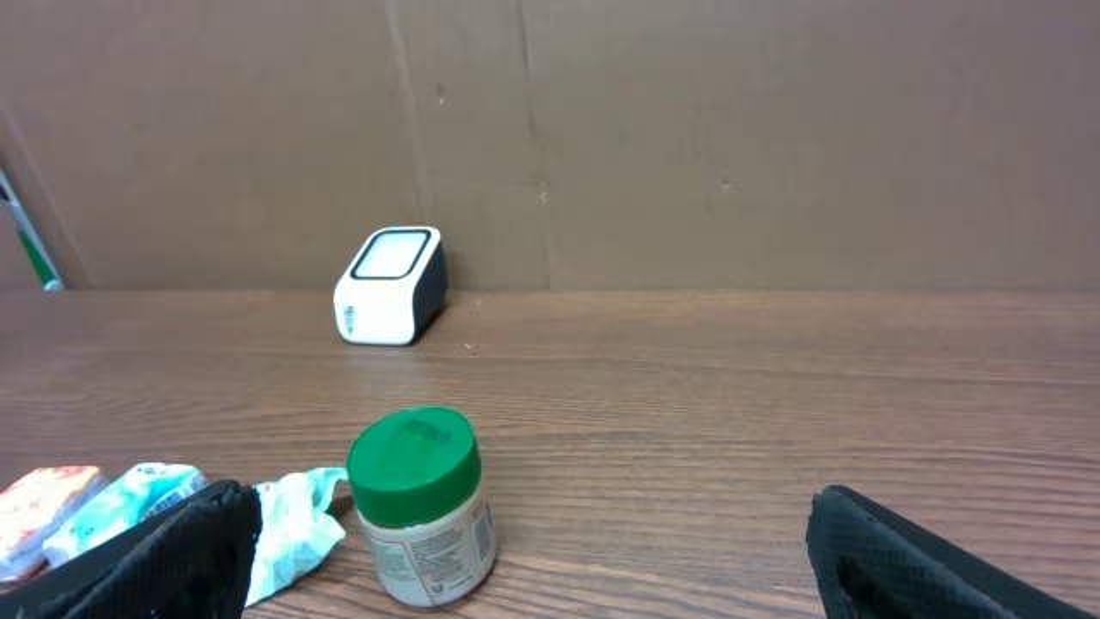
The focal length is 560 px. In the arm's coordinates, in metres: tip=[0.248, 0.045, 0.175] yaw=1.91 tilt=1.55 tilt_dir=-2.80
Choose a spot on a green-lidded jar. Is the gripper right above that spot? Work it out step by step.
Green-lidded jar: pixel (421, 506)
Spot straight below the gripper: below the image
Error right in the image ≈ -0.069 m
Error up in the image ≈ 0.122 m
Image right, in the arm's axes = (cos(yaw), sin(yaw)) = (cos(1.91), sin(1.91)) = (-0.333, 0.943)
Image up, in the arm's axes = (-sin(yaw), cos(yaw)) = (-0.943, -0.333)
Move = error right * image right + error up * image up = -0.069 * (-0.333, 0.943) + 0.122 * (-0.943, -0.333) = (-0.092, -0.106) m
New position = tip + move = (0.248, 0.045) + (-0.092, -0.106) = (0.156, -0.061) m
Length of the move = sqrt((-0.092)^2 + (-0.106)^2) = 0.140 m
Lined up (within 0.02 m)? 0.140 >= 0.02, so no
